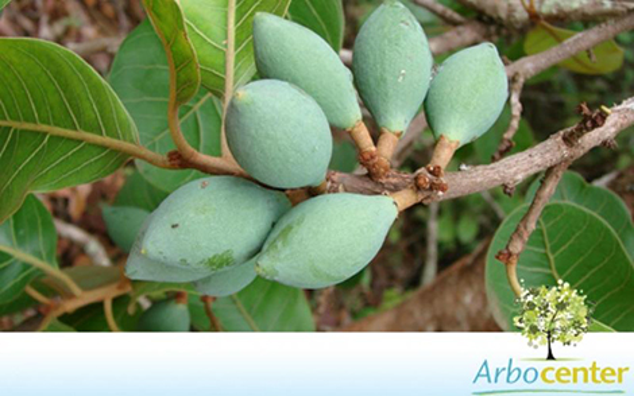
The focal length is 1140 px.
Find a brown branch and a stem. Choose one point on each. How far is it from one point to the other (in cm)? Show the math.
Brown branch: at (529, 224), depth ~ 28.6 cm
Stem: at (368, 151), depth ~ 26.0 cm
Gap across the image ~ 4.5 cm
Depth gap = 28.6 - 26.0 = 2.6 cm
Straight-line distance = sqrt(gap across the image**2 + depth gap**2) = sqrt(4.5**2 + 2.6**2) = 5.2 cm
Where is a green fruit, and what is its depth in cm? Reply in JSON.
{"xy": [204, 229], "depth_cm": 24.7}
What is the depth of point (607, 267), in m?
0.340
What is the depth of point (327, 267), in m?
0.242
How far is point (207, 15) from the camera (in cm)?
28.6
